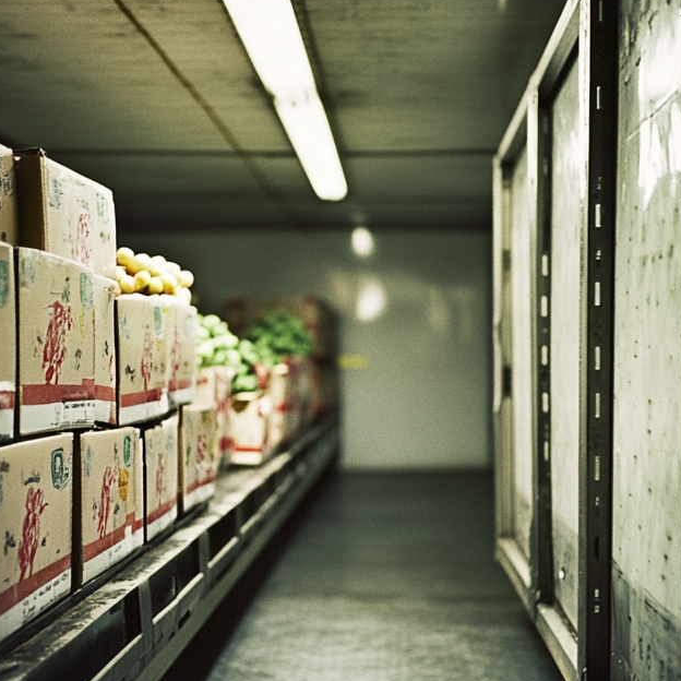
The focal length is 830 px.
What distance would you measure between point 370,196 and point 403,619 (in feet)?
17.2

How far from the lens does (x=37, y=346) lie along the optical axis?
186cm

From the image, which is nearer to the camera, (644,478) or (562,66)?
(644,478)

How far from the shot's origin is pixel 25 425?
1781mm

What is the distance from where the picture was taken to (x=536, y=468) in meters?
3.23

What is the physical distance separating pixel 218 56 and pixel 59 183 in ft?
9.01

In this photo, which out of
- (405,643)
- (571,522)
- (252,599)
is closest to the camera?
(571,522)

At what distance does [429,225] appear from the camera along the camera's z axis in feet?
32.6

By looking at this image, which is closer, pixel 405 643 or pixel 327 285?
pixel 405 643

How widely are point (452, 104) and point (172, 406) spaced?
10.8 ft

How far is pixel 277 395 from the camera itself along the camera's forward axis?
5.24m

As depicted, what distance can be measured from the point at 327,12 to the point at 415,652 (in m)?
2.98

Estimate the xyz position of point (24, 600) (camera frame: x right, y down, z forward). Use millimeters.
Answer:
(-672, 554, 1742)

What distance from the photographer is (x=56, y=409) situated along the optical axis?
76.7 inches

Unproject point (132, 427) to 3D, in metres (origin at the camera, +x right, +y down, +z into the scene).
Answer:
(-0.63, 0.26, 2.50)

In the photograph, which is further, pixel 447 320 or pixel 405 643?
pixel 447 320

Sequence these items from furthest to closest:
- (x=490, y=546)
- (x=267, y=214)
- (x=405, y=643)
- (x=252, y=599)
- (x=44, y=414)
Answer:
1. (x=267, y=214)
2. (x=490, y=546)
3. (x=252, y=599)
4. (x=405, y=643)
5. (x=44, y=414)

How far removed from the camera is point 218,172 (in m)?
7.52

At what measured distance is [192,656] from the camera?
11.5ft

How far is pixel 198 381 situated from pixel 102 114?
2.89m

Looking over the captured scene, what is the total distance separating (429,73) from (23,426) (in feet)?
12.3

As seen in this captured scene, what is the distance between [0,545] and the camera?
1624 millimetres

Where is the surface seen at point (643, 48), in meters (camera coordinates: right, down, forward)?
(0.76, -0.73, 2.13)
